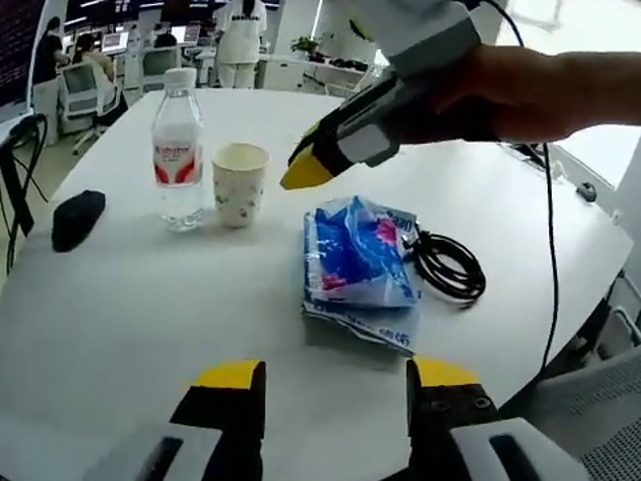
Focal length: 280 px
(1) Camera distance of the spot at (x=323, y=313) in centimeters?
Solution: Roughly 21.7 cm.
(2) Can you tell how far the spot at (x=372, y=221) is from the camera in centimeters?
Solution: Roughly 33.5 cm.
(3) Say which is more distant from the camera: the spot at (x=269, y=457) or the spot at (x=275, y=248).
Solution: The spot at (x=275, y=248).
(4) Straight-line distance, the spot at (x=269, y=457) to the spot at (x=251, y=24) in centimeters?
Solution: Roughly 302.6 cm.
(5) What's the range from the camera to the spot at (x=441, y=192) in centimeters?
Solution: Roughly 51.9 cm.
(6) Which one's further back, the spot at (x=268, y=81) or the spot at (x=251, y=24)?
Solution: The spot at (x=268, y=81).
